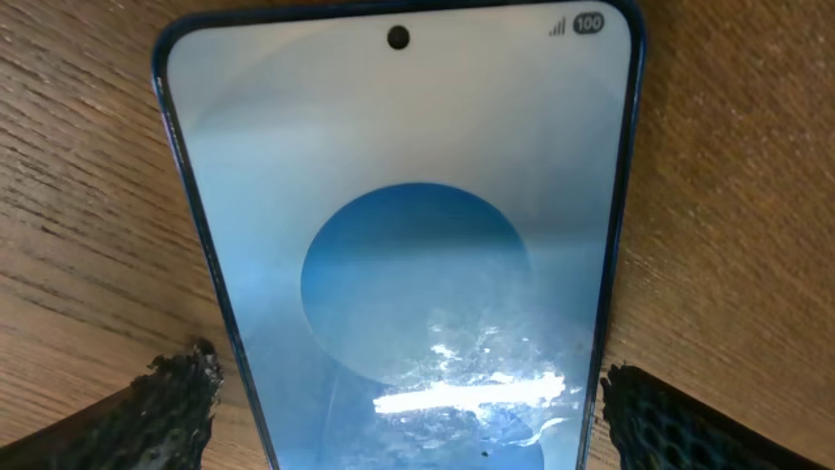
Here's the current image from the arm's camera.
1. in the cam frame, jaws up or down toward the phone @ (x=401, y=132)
Up
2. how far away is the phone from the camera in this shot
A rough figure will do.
3 inches
